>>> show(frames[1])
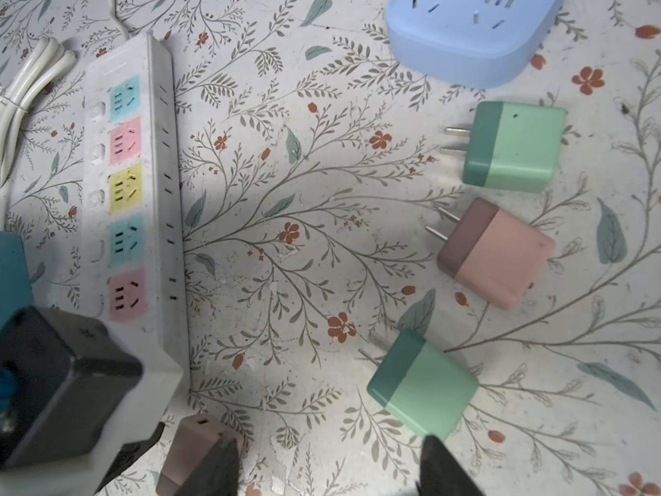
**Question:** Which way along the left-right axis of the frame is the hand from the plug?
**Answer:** Left

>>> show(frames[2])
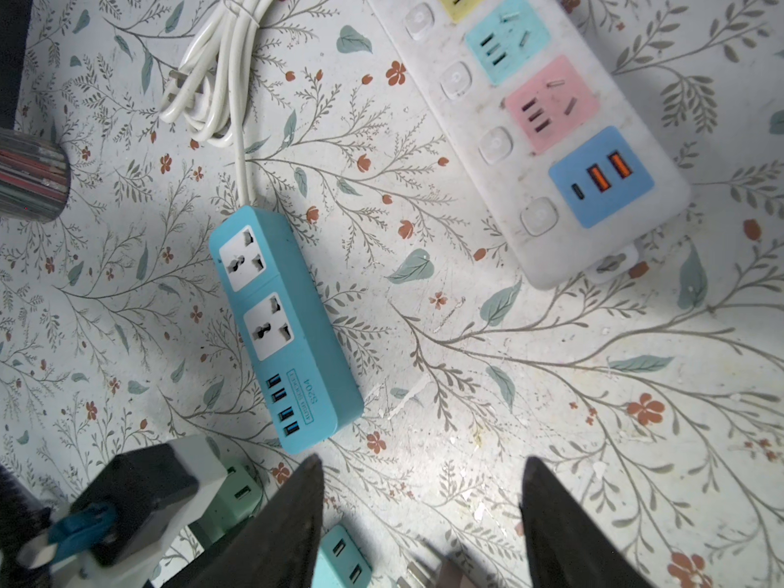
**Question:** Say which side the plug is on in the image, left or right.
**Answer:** Right

